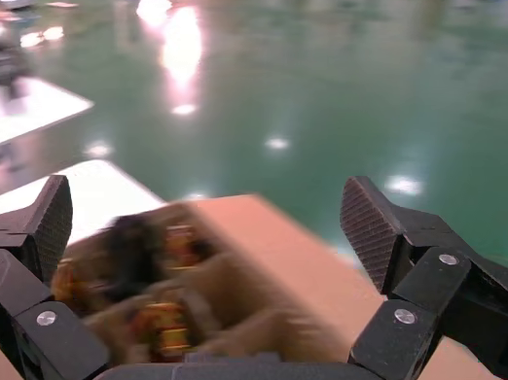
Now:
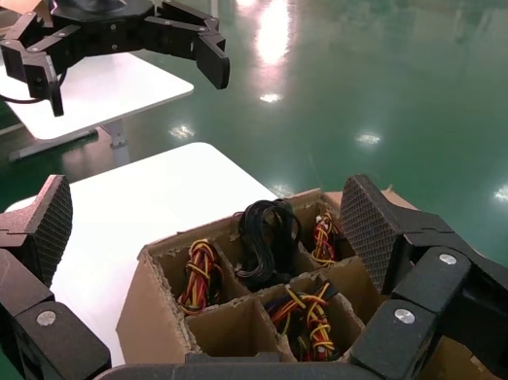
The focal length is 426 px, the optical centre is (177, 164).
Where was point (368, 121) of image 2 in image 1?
[273, 127]
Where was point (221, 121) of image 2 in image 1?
[130, 136]
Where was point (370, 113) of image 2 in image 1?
[275, 119]
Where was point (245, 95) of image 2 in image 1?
[154, 109]
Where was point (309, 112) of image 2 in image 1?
[215, 122]
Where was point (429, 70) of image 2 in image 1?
[321, 77]
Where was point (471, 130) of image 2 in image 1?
[358, 130]
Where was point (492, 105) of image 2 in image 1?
[374, 106]
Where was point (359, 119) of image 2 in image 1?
[265, 125]
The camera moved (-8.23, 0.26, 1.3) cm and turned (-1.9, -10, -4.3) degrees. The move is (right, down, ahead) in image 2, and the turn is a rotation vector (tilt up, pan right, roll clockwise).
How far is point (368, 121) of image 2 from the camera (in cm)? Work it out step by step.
Match in image 1: (273, 127)
Lens distortion: small
Without the rotation = (273, 127) rotated by (1.9, 10, 4.3) degrees = (359, 121)
Parallax in x = 359 - 368 = -9 px, too small to triangulate
Depth ≈ 249.2 cm
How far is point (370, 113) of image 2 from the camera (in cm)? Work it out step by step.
Match in image 1: (275, 119)
Lens distortion: small
Without the rotation = (275, 119) rotated by (1.9, 10, 4.3) degrees = (362, 112)
Parallax in x = 362 - 370 = -8 px, too small to triangulate
Depth ≈ 257.5 cm
